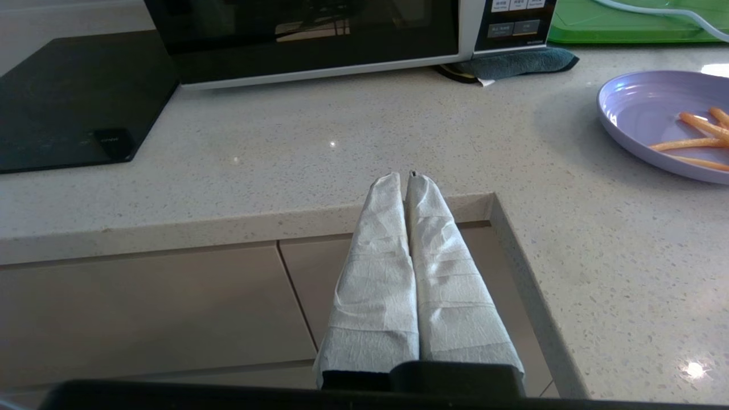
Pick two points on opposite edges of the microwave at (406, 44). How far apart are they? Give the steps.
Actual size ≈ 47.5 cm
Endpoints: (163, 44), (545, 44)
Size in pixels = 545 − 163 = 382 px
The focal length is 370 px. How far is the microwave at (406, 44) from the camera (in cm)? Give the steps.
Depth = focal length × actual size / size in pixels = 370 × 47.5 / 382 = 46.0 cm
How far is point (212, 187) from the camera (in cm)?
36.9
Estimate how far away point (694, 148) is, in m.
0.358
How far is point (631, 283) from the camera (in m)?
0.263
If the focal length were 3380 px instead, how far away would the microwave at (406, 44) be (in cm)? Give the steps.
Depth = focal length × actual size / size in pixels = 3380 × 47.5 / 382 = 420.3 cm
